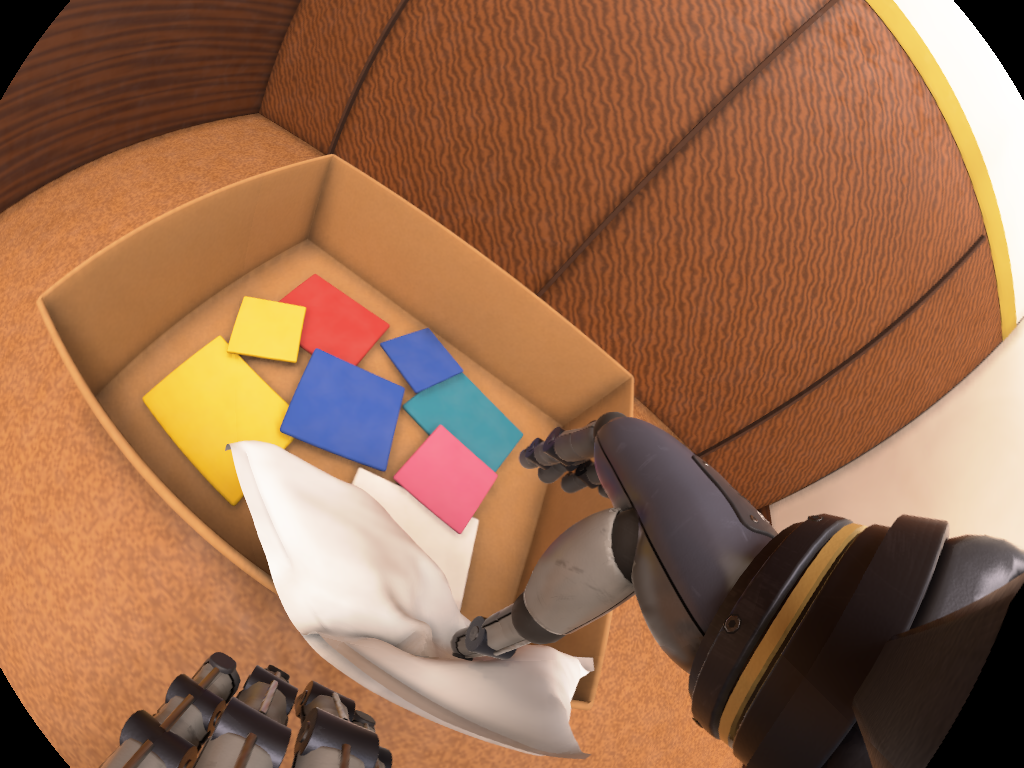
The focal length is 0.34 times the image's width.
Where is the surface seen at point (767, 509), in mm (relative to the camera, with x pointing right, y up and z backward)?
(880, -432, -939)

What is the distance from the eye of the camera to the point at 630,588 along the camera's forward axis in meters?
0.08

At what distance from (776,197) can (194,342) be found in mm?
985

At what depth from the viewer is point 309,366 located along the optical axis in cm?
39.9

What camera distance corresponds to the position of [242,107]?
57.6 centimetres

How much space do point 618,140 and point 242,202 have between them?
0.63m

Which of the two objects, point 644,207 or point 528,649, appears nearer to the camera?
point 528,649

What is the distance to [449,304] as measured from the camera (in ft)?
1.77

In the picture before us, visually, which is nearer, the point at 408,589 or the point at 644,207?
the point at 408,589

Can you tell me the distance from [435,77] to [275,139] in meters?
0.48

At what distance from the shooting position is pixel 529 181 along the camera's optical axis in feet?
2.09

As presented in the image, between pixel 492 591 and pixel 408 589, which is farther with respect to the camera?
pixel 492 591

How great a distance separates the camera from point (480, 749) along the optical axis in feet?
0.85

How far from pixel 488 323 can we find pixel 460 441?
187 mm

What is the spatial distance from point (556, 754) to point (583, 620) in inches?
2.20

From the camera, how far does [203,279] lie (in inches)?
12.82

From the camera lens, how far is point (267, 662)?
21.2 centimetres

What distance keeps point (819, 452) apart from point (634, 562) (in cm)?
113.5

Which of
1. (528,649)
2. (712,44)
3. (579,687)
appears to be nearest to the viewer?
(528,649)

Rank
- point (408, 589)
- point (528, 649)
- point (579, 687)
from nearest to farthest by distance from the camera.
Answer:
point (528, 649) → point (408, 589) → point (579, 687)

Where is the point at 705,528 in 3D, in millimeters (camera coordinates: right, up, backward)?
(45, -34, -69)

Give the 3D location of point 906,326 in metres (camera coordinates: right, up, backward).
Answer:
(0.970, 0.141, -0.462)

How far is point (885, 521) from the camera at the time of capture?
51.5 centimetres
